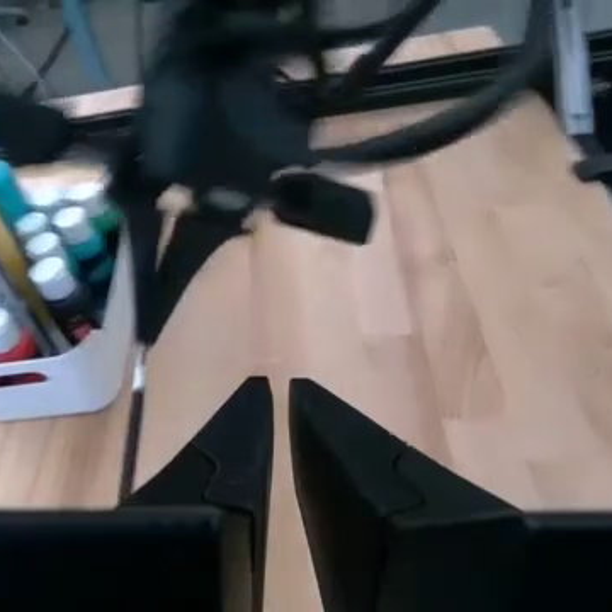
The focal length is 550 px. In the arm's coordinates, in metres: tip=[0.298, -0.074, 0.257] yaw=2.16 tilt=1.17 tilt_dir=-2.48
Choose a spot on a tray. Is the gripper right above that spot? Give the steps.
Tray: at (50, 383)
Where the gripper would land: below the image
Offset right in the image ≈ -0.183 m
Offset up in the image ≈ 0.197 m
Image right, in the arm's axes = (cos(yaw), sin(yaw)) = (cos(2.16), sin(2.16)) = (-0.556, 0.831)
Image up, in the arm's axes = (-sin(yaw), cos(yaw)) = (-0.831, -0.556)
Move = offset right × image right + offset up × image up = -0.183 × (-0.556, 0.831) + 0.197 × (-0.831, -0.556) = (-0.062, -0.262) m
New position = tip + move = (0.298, -0.074) + (-0.062, -0.262) = (0.236, -0.336) m
Length of the move = √((-0.062)² + (-0.262)²) = 0.269 m
Lined up (within 0.02 m)? 0.269 ≥ 0.02, so no
